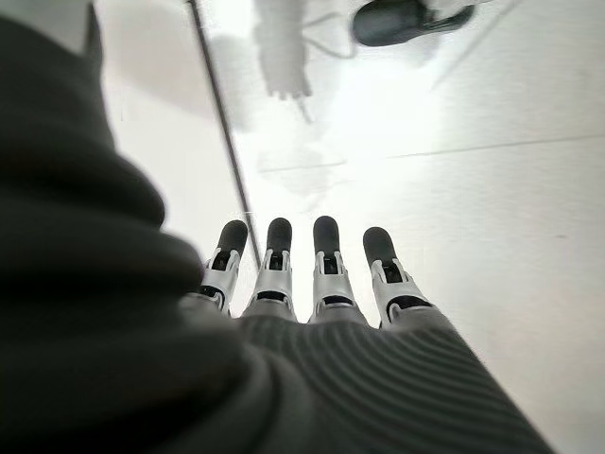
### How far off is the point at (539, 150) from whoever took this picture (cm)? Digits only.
34.1

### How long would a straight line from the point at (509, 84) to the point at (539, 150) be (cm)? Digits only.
9.2

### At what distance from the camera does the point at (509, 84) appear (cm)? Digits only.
32.1

